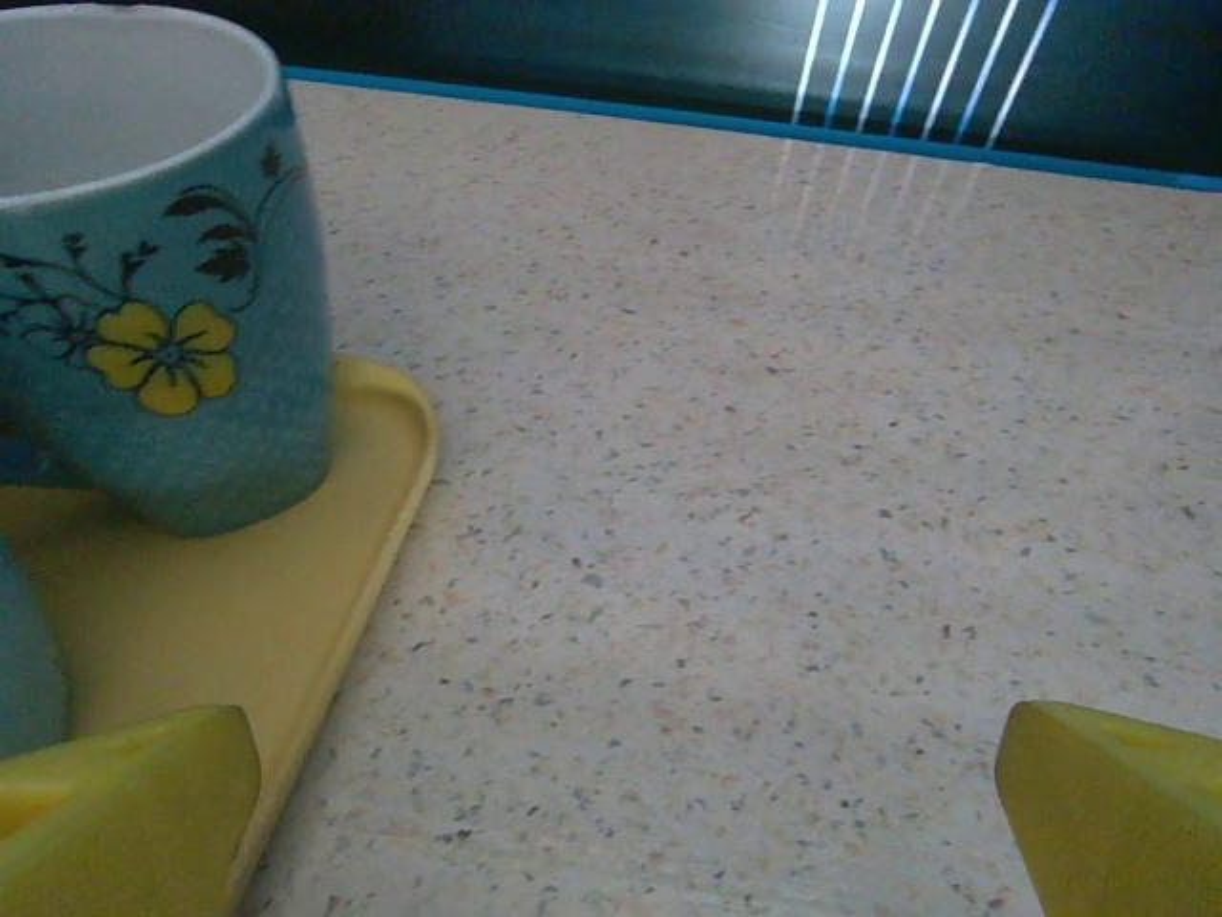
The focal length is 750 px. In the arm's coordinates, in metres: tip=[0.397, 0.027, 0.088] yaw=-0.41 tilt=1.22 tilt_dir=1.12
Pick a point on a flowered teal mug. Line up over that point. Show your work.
Flowered teal mug: at (172, 325)
Where the gripper would land: (590, 901)
Error right in the picture: about -0.082 m
Error up in the picture: about 0.073 m
Picture right, in the arm's axes = (cos(yaw), sin(yaw)) = (cos(-0.41), sin(-0.41)) = (0.917, -0.399)
Picture up, in the arm's axes = (-sin(yaw), cos(yaw)) = (0.399, 0.917)
Move = error right * picture right + error up * picture up = -0.082 * (0.917, -0.399) + 0.073 * (0.399, 0.917) = (-0.046, 0.100) m
Target = tip + move = (0.397, 0.027) + (-0.046, 0.100) = (0.351, 0.127) m
Length of the move = sqrt((-0.046)^2 + 0.100^2) = 0.110 m
Already lined up (within 0.02 m)? 0.110 >= 0.02, so no
